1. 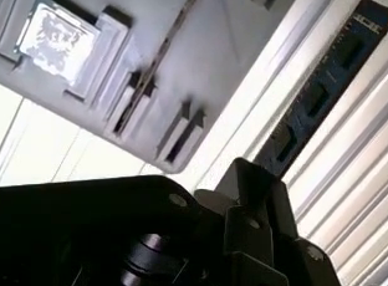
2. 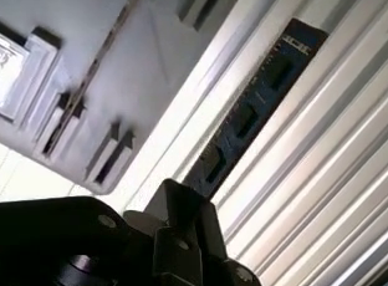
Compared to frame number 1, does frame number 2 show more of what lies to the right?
yes
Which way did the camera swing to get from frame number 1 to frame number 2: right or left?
right
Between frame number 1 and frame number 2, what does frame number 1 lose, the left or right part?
right
